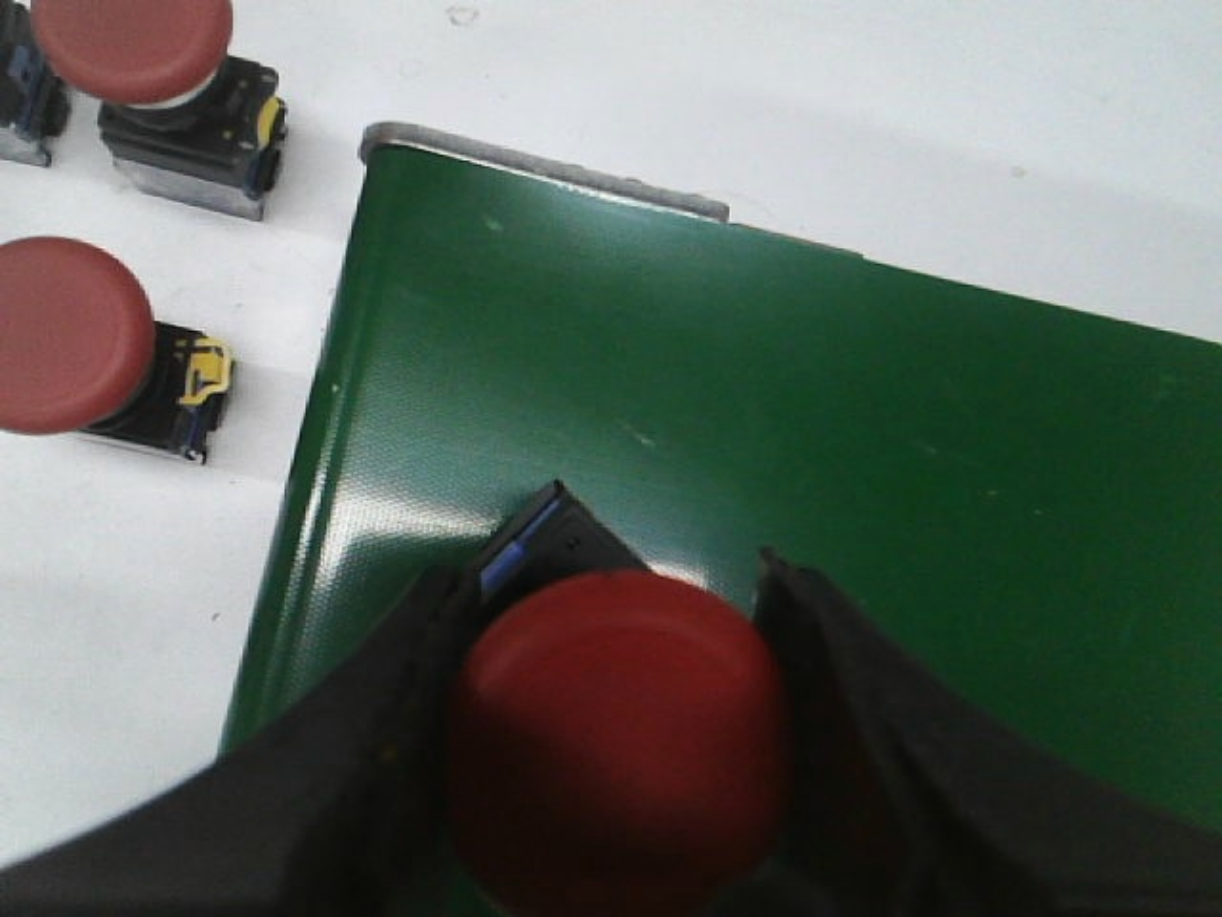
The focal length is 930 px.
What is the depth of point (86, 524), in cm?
24.0
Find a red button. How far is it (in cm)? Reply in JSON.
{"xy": [73, 306], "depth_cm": 17.6}
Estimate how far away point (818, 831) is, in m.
0.098
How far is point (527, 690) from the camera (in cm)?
10.2
